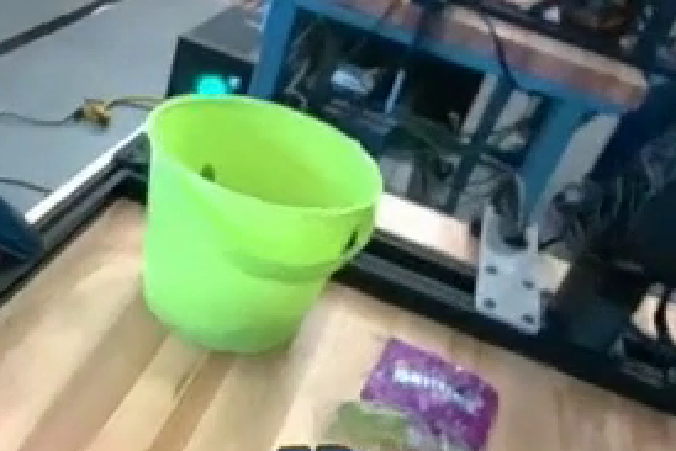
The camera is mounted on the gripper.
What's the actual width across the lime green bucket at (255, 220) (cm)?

12.4 centimeters

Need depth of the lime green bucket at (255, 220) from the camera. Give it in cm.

43.2 centimeters

